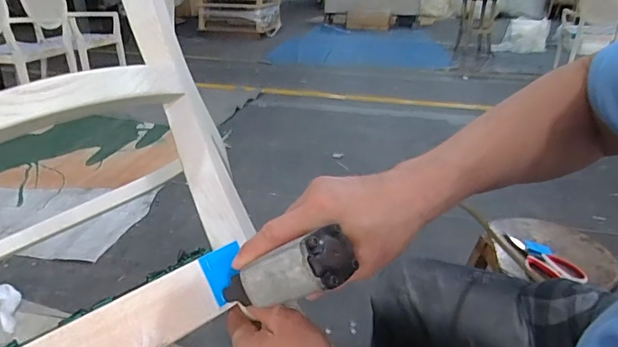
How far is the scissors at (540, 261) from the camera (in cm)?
90.4
